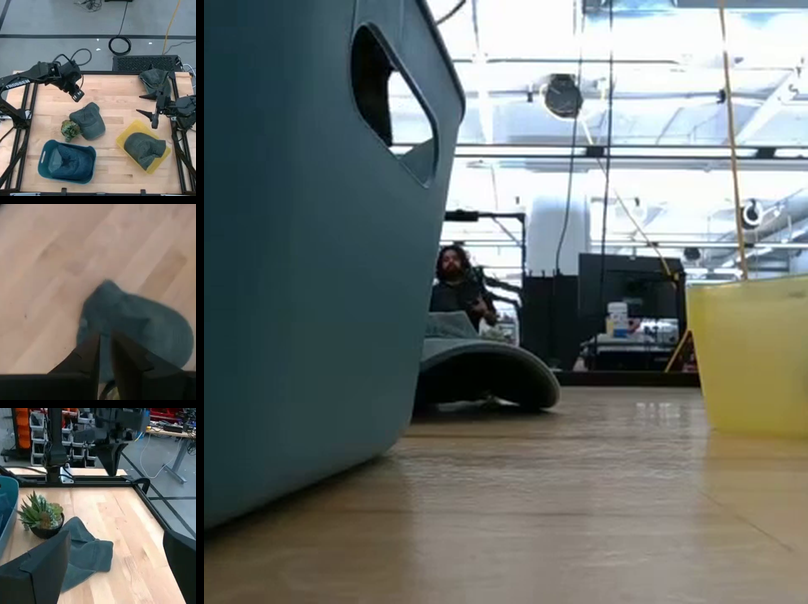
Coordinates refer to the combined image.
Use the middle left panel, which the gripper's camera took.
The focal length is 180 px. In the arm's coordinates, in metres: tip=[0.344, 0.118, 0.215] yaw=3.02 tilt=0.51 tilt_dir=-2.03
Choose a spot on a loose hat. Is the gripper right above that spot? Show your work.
Loose hat: pixel (138, 326)
Where the gripper would land: (71, 329)
Offset right in the picture ≈ 0.106 m
Offset up in the picture ≈ 0.004 m
Picture right, in the arm's axes = (cos(yaw), sin(yaw)) = (cos(3.02), sin(3.02)) = (-0.993, 0.121)
Picture up, in the arm's axes = (-sin(yaw), cos(yaw)) = (-0.121, -0.993)
Move = offset right × picture right + offset up × picture up = 0.106 × (-0.993, 0.121) + 0.004 × (-0.121, -0.993) = (-0.106, 0.009) m
Target = tip + move = (0.344, 0.118) + (-0.106, 0.009) = (0.238, 0.127) m
Length of the move = √((-0.106)² + 0.009²) = 0.106 m
Lined up (within 0.02 m)? 0.106 ≥ 0.02, so no
